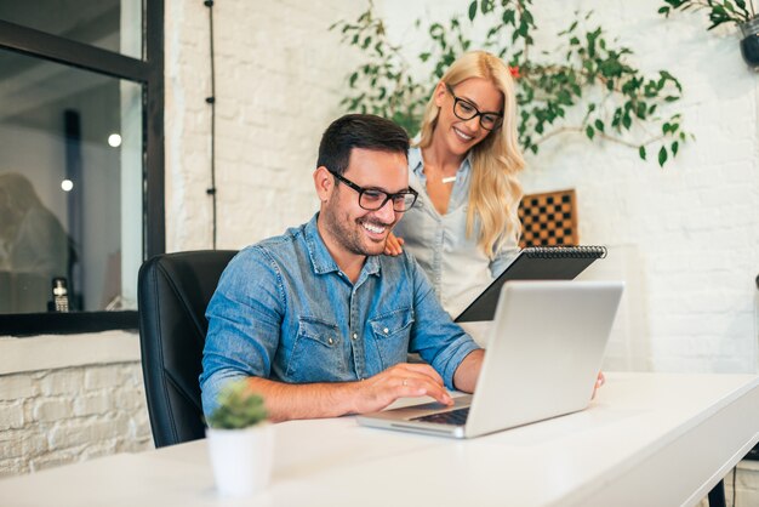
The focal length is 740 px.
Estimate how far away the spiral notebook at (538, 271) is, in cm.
150.3
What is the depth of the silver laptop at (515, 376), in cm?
106.6
